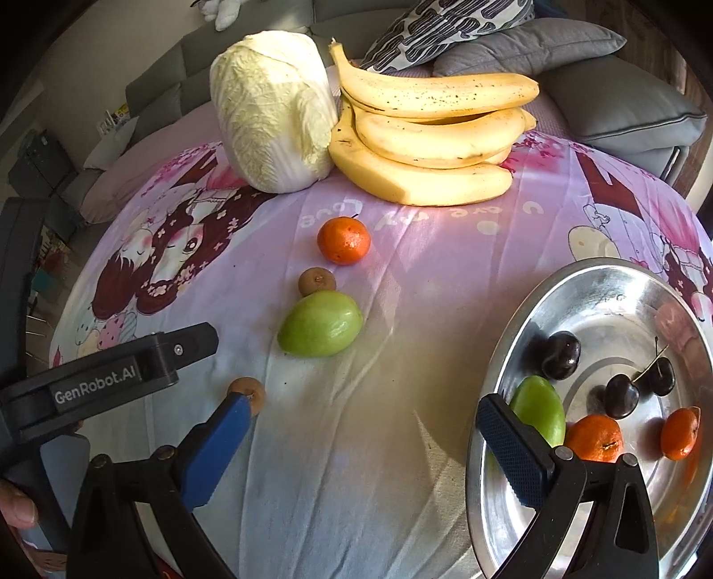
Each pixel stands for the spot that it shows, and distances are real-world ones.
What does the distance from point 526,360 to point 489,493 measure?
77 mm

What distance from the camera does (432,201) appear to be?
0.213 meters

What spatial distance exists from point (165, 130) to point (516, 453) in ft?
4.847

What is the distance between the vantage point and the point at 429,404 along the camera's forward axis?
0.481 ft

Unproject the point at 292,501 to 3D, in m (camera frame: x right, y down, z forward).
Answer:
(-0.041, 0.111, 0.131)

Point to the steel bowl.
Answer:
(633, 285)

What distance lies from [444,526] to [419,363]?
3.89 inches

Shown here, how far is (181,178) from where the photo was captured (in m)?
0.356

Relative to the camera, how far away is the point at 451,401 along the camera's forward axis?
0.145 metres

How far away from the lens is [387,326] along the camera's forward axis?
0.174 m

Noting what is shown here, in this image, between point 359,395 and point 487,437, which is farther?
point 359,395

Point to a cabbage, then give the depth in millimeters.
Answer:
[272, 111], 157 millimeters

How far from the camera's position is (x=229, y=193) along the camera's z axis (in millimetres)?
289

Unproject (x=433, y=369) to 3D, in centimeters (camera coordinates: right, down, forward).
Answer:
(4.2, 3.2, 15.6)

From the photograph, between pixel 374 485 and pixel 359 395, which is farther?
pixel 359 395

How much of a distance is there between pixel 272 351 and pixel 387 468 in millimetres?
108

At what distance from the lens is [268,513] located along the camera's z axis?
0.129 meters

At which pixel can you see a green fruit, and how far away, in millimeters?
(542, 410), 107 millimeters

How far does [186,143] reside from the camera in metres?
0.552

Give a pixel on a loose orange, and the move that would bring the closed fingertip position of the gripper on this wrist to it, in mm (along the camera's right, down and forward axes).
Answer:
(344, 239), offset (-13, -87, 52)

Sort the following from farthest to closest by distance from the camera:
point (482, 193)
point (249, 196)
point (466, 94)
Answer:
point (249, 196) > point (482, 193) > point (466, 94)
